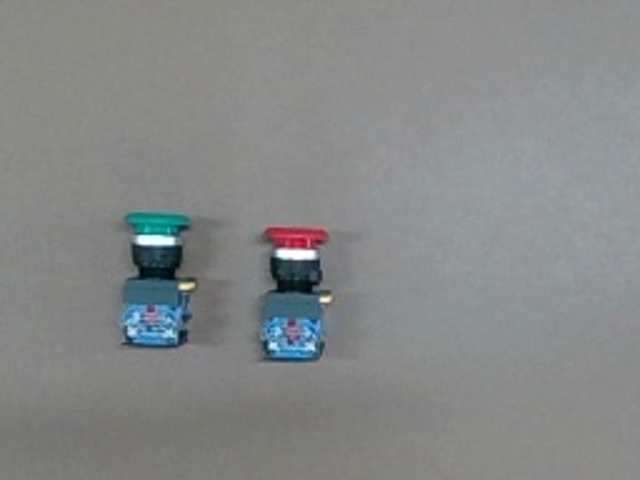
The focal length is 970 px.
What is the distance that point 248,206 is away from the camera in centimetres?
60.6

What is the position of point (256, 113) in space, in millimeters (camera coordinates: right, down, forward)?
(-37, -75, 607)

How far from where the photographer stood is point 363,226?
0.600 meters

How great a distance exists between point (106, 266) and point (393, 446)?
0.682 feet

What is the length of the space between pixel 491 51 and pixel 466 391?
0.207m

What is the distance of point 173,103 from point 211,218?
0.072m

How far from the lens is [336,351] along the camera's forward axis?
0.599 m

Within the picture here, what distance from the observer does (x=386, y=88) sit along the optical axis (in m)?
0.600

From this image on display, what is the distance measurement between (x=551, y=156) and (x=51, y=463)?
1.191ft

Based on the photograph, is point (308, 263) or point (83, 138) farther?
point (83, 138)

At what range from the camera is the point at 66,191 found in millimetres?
616

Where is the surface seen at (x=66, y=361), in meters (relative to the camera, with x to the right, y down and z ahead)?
(-0.155, 0.076, 0.614)

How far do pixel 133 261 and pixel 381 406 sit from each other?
175 mm

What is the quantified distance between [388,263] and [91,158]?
191 millimetres

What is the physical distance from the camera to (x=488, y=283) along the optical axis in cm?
59.1

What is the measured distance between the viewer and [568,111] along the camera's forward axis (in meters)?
0.590

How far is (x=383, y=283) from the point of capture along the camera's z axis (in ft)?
1.960

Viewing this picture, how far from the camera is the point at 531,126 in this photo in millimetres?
592

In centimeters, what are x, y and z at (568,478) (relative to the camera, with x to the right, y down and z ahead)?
(15.5, 14.9, 58.2)
